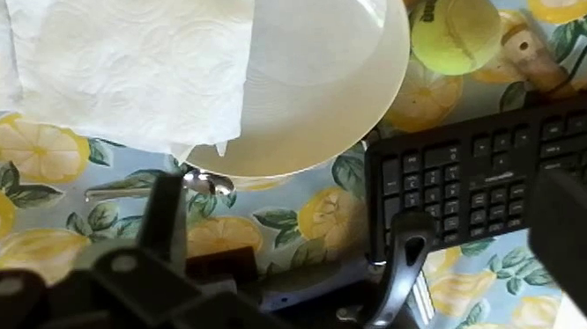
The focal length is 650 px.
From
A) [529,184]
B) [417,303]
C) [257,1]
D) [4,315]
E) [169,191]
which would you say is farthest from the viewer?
[417,303]

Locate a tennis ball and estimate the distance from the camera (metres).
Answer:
(456,32), 0.473 metres

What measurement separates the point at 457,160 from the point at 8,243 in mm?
415

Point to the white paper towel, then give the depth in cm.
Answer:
(122, 52), 45.2 cm

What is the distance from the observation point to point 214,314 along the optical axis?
95 mm

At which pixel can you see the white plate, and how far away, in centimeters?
(325,33), 50.5 centimeters

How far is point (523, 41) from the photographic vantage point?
1.824 feet

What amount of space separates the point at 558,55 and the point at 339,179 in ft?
0.721

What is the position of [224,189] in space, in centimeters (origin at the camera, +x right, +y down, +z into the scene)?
(-6.2, 2.2, 57.2)

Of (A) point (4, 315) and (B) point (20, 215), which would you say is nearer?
(A) point (4, 315)

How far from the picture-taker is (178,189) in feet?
0.475

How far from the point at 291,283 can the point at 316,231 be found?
2.37 inches

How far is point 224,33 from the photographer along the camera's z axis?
0.438m

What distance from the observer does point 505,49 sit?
556 mm

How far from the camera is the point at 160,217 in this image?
0.133 m

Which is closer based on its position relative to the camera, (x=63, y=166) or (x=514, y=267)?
(x=63, y=166)

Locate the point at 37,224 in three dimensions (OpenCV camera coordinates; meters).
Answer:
(-0.234, 0.055, 0.580)

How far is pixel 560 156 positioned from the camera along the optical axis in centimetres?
61.5

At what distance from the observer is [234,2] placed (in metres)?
0.431

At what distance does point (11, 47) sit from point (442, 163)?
0.370 meters
